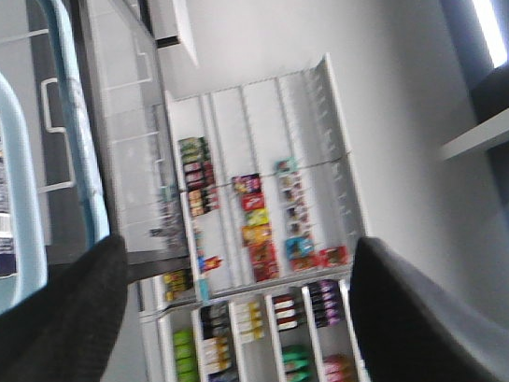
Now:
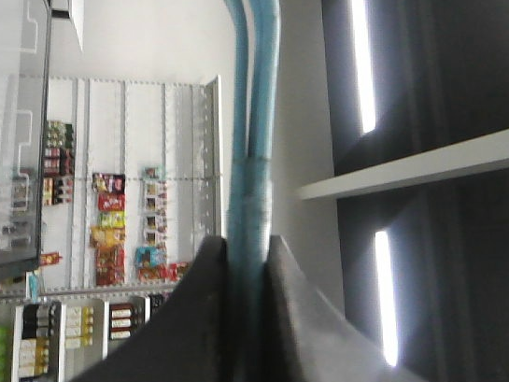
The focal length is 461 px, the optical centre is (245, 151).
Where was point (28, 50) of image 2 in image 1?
[145, 81]
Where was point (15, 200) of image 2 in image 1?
[163, 210]
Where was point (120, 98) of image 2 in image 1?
[240, 104]
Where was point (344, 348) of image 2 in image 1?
on the gripper
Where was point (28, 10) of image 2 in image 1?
[136, 49]
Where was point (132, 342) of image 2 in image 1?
on the gripper
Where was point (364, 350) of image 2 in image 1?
on the gripper
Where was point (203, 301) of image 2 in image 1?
on the gripper
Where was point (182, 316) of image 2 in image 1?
on the gripper
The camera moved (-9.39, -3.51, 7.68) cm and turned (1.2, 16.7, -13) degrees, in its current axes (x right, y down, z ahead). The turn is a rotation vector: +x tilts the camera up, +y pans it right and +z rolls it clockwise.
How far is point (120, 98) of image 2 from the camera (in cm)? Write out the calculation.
In image 1: (240, 104)
Lens distortion: small
With the camera's turn undone = (240, 104) rotated by (-1.2, -16.7, 13) degrees = (113, 96)
Disparity in x = 113 - 120 = -7 px, too small to triangulate
Depth ≈ 422.8 cm
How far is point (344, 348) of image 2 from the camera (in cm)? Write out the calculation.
In image 1: it moves with the camera, so can't triangulate
Depth ≈ 7.1 cm
